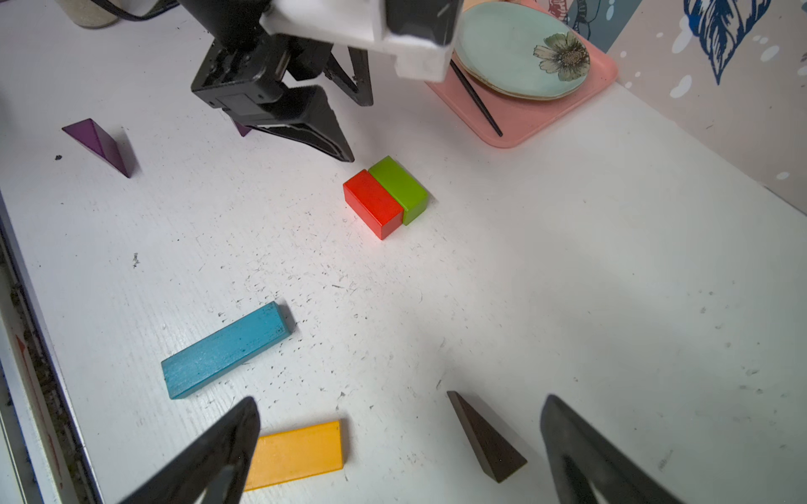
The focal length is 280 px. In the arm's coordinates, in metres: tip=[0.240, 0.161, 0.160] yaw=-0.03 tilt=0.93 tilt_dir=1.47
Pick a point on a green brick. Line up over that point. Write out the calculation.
Green brick: pixel (396, 181)
Where the gripper would land: (384, 403)
Offset right in the image ~ 0.003 m
Offset up in the image ~ 0.186 m
Image right, in the arm's axes = (cos(yaw), sin(yaw)) = (cos(-0.03), sin(-0.03)) = (1.000, -0.030)
Image up, in the arm's axes = (-sin(yaw), cos(yaw)) = (0.030, 1.000)
Move = offset right * image right + offset up * image up = 0.003 * (1.000, -0.030) + 0.186 * (0.030, 1.000) = (0.009, 0.186) m
Target = tip + move = (0.240, 0.161) + (0.009, 0.186) = (0.249, 0.347) m
Length of the move = sqrt(0.009**2 + 0.186**2) = 0.186 m
Already lined up (within 0.02 m)? 0.186 >= 0.02, so no
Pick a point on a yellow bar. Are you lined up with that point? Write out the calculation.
Yellow bar: pixel (298, 454)
Where the gripper would land: (384, 403)
Offset right in the image ~ -0.060 m
Offset up in the image ~ -0.031 m
Image right, in the arm's axes = (cos(yaw), sin(yaw)) = (cos(-0.03), sin(-0.03)) = (1.000, -0.030)
Image up, in the arm's axes = (-sin(yaw), cos(yaw)) = (0.030, 1.000)
Move = offset right * image right + offset up * image up = -0.060 * (1.000, -0.030) + (-0.031) * (0.030, 1.000) = (-0.061, -0.029) m
Target = tip + move = (0.240, 0.161) + (-0.061, -0.029) = (0.179, 0.132) m
Length of the move = sqrt((-0.061)**2 + (-0.029)**2) = 0.068 m
Lined up (within 0.02 m)? 0.068 >= 0.02, so no
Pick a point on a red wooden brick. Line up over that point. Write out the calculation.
Red wooden brick: pixel (368, 198)
Where the gripper would land: (384, 403)
Offset right in the image ~ -0.023 m
Offset up in the image ~ 0.165 m
Image right, in the arm's axes = (cos(yaw), sin(yaw)) = (cos(-0.03), sin(-0.03)) = (1.000, -0.030)
Image up, in the arm's axes = (-sin(yaw), cos(yaw)) = (0.030, 1.000)
Move = offset right * image right + offset up * image up = -0.023 * (1.000, -0.030) + 0.165 * (0.030, 1.000) = (-0.018, 0.166) m
Target = tip + move = (0.240, 0.161) + (-0.018, 0.166) = (0.222, 0.327) m
Length of the move = sqrt((-0.018)**2 + 0.166**2) = 0.167 m
Already lined up (within 0.02 m)? 0.167 >= 0.02, so no
